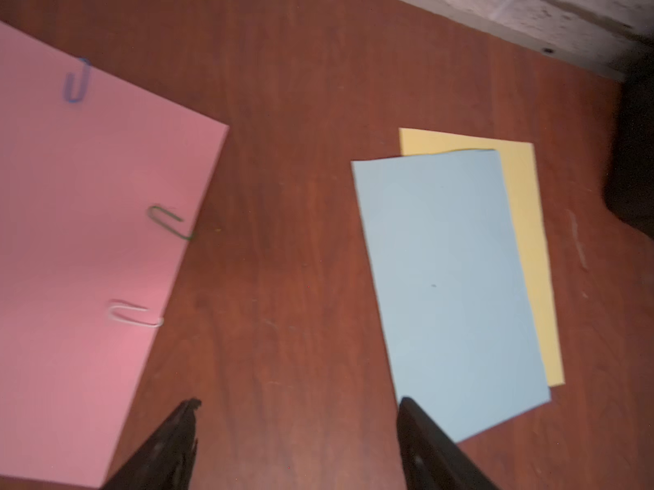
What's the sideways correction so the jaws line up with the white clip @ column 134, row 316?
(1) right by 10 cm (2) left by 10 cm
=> 2
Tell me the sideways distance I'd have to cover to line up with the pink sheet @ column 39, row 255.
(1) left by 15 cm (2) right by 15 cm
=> 1
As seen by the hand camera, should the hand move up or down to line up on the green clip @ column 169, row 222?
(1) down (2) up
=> 2
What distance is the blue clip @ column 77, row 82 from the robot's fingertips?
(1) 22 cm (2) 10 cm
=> 1
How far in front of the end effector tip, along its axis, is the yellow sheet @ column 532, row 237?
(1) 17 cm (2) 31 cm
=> 1
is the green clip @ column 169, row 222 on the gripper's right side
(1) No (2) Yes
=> 1
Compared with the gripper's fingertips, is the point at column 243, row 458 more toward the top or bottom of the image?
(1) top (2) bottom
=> 2
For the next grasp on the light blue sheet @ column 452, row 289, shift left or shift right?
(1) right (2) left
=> 1
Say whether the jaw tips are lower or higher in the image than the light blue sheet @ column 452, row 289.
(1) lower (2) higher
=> 1
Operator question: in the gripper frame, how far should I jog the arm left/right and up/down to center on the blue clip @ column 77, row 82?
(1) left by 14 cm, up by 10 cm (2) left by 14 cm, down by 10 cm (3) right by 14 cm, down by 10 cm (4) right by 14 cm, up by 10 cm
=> 1
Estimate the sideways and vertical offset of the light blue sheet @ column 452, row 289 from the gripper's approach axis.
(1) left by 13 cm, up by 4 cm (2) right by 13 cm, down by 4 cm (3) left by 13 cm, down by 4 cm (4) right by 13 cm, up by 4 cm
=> 2
